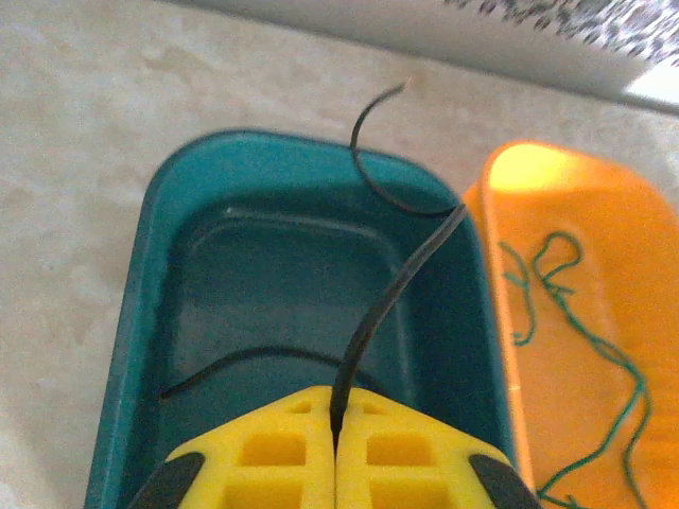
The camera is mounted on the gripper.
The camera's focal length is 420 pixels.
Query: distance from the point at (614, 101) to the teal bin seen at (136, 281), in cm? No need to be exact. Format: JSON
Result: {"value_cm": 54}
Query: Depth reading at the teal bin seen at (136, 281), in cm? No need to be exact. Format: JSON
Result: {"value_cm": 16}
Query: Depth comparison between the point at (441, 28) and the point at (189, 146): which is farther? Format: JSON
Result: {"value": "point at (441, 28)"}
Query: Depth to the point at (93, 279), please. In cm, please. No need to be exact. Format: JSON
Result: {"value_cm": 21}
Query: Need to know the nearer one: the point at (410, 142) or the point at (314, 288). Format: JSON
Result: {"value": "point at (314, 288)"}
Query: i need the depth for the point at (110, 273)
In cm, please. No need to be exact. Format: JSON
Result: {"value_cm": 22}
